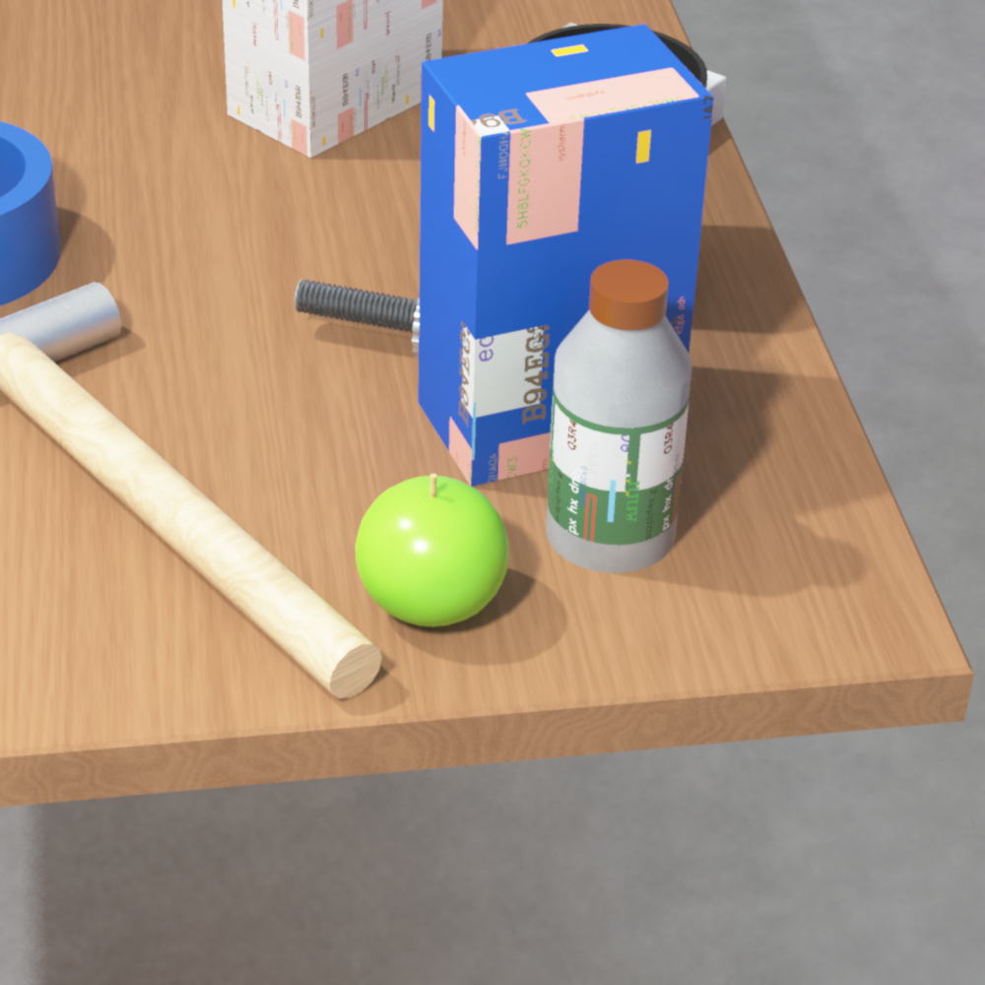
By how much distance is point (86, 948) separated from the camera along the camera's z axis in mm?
1676

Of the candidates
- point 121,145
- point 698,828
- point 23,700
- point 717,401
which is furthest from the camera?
point 698,828

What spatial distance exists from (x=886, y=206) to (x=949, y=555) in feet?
1.828

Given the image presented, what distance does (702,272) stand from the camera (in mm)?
1165

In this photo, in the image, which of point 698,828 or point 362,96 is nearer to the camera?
point 362,96

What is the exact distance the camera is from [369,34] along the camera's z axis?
4.031 feet

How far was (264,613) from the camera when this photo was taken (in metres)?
0.935

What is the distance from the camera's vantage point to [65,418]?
1.023 meters

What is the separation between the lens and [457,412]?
3.357 ft

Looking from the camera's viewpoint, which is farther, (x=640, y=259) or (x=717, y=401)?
(x=717, y=401)

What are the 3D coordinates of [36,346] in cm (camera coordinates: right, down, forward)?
(-20.3, -6.5, 107.0)

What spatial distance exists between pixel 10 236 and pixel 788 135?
158.9 cm

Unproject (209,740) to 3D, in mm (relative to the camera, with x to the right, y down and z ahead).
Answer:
(-107, 93, 909)

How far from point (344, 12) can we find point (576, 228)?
0.295 m

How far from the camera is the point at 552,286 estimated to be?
3.213 ft

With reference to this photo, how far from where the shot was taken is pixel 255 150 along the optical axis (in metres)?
1.243

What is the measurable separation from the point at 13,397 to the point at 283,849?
76.7 cm

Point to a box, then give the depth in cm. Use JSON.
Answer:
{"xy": [543, 219], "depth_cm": 95.7}
